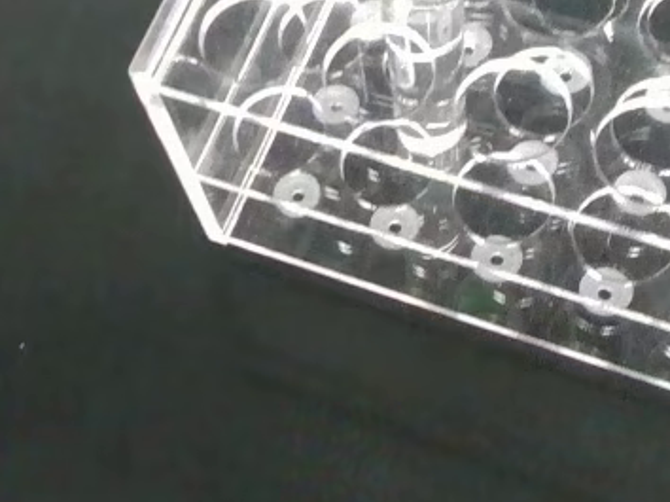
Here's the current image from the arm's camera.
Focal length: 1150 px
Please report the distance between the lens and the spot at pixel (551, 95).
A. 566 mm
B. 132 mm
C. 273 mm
C. 273 mm
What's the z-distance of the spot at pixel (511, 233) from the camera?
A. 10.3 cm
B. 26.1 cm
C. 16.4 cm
B. 26.1 cm
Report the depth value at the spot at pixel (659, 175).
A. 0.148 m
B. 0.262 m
B. 0.262 m
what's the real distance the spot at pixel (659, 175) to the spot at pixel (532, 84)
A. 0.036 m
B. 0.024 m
A. 0.036 m
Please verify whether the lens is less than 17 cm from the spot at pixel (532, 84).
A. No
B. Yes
A. No
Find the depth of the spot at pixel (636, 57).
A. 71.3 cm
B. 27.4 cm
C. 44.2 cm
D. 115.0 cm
B. 27.4 cm
